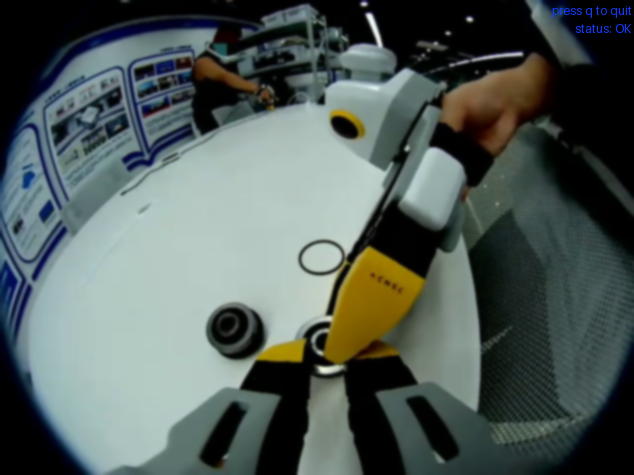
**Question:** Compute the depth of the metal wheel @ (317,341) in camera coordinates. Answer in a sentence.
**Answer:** The depth is 121 millimeters.

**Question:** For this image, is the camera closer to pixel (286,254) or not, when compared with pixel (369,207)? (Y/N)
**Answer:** Y

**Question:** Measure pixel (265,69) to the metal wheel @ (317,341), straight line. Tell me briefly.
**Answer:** roughly 2694 millimeters

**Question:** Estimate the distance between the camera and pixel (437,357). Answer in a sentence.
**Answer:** It's about 118 millimeters away.

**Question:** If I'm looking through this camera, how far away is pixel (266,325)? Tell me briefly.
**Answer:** 153 millimeters, roughly.

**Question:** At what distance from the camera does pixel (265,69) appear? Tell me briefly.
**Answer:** Around 1722 millimeters.

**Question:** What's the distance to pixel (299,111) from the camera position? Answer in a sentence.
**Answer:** It's roughly 1036 millimeters from the lens.

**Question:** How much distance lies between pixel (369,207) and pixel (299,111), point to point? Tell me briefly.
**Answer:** About 1077 millimeters apart.

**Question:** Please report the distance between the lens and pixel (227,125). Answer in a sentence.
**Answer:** The depth is 1105 millimeters.

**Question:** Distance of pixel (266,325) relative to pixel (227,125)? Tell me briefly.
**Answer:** Close to 1388 millimeters.

